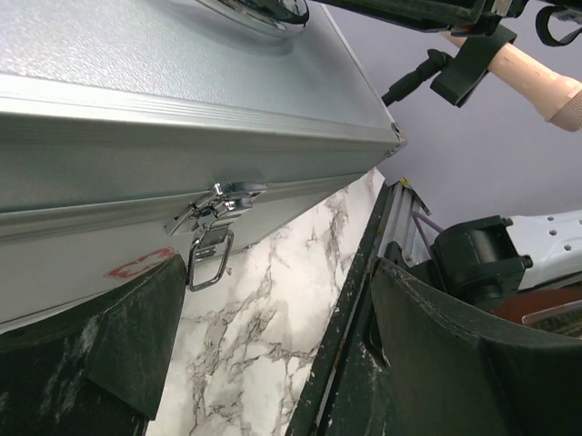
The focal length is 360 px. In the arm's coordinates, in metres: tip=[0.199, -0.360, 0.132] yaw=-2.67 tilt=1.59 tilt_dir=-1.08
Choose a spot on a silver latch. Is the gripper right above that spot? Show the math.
Silver latch: at (209, 217)
Spot straight below the gripper: (151, 347)
Offset right in the picture ~ -0.033 m (as if seen from straight overhead; perspective puts the point's pixel right of the landing spot)
Offset up in the picture ~ 0.011 m
Picture right, in the arm's axes = (cos(yaw), sin(yaw)) = (cos(-2.67), sin(-2.67)) = (-0.891, -0.454)
Picture up, in the arm's axes = (-sin(yaw), cos(yaw)) = (0.454, -0.891)
Move = offset right * picture right + offset up * picture up = -0.033 * (-0.891, -0.454) + 0.011 * (0.454, -0.891) = (0.034, 0.005) m
New position = tip + move = (0.199, -0.360) + (0.034, 0.005) = (0.233, -0.355) m
Distance to move = sqrt(0.034**2 + 0.005**2) = 0.034 m
Lined up (within 0.02 m)? 0.034 >= 0.02, so no
